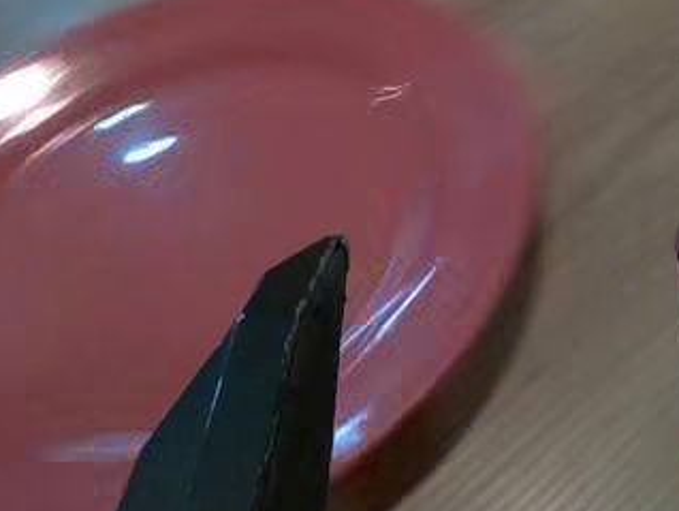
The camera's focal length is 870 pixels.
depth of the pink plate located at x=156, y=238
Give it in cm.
29.2 centimeters
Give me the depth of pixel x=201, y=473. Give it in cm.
7.3 centimeters
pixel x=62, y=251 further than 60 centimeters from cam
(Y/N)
N
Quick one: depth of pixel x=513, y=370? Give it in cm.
23.1 centimeters
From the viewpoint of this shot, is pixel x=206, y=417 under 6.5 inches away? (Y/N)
Y
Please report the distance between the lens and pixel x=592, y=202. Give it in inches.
10.0 inches
